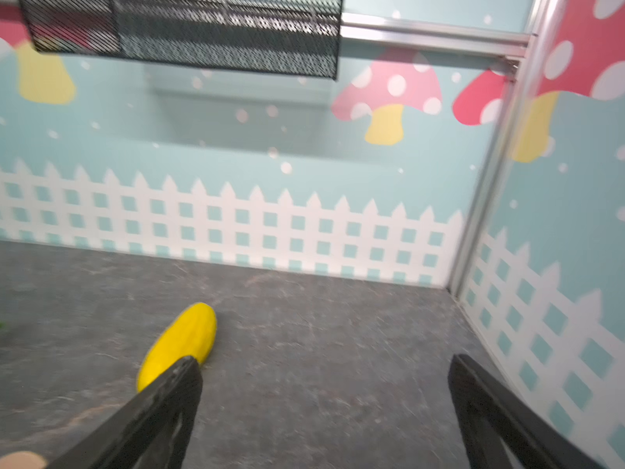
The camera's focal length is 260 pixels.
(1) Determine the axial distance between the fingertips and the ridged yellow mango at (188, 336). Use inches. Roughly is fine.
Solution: 7 inches ahead.
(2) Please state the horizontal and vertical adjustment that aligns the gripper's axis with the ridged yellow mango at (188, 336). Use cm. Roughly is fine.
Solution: It's 16 centimeters to the left and 17 centimeters down.
